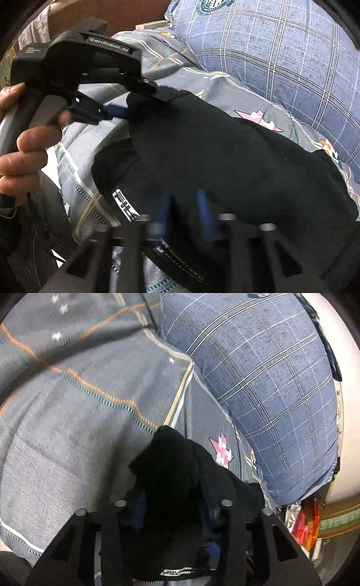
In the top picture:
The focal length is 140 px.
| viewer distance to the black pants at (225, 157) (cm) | 13 |
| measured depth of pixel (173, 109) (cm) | 16 |
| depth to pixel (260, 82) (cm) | 29 |
